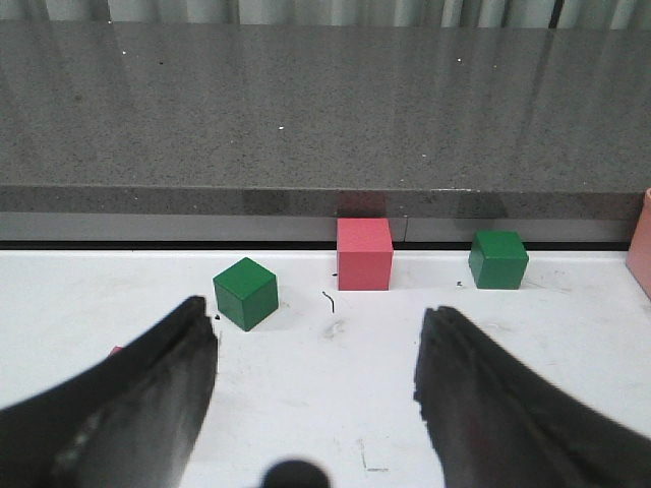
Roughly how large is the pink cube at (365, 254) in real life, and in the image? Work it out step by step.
Real span ≈ 8.2 cm
Edge pixels: (365, 219), (365, 290)
Span in pixels = 290 − 219 = 71 px
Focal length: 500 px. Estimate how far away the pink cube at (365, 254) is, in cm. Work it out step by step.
Depth = focal length × real span / span in pixels = 500 × 8.2 / 71 = 57.7 cm
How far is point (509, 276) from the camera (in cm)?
56.5
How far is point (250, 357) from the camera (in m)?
0.500
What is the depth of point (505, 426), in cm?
8.0
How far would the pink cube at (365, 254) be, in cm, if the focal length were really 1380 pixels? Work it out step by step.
Depth = focal length × real span / span in pixels = 1380 × 8.2 / 71 = 159.4 cm
